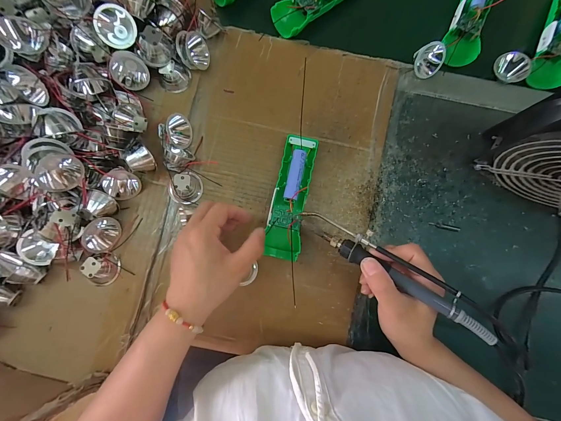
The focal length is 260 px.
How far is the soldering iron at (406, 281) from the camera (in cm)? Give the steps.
Opposite edges: (297, 214), (489, 330)
Actual span across the view ≈ 22.2 cm
Apparent span = √((489 - 297)² + (330 - 214)²) = 224 px
Depth = focal length · actual span / apparent span = 260 · 22.2 / 224 = 25.8 cm
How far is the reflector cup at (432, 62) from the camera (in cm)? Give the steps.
Opposite edges: (430, 42), (430, 77)
Actual span across the view ≈ 4.8 cm
Apparent span = 77 - 42 = 35 px
Depth = focal length · actual span / apparent span = 260 · 4.8 / 35 = 35.7 cm
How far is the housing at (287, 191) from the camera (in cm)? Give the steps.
Opposite edges: (299, 136), (279, 258)
Actual span across the view ≈ 15.9 cm
Apparent span = √((299 - 279)² + (258 - 136)²) = 124 px
Depth = focal length · actual span / apparent span = 260 · 15.9 / 124 = 33.3 cm
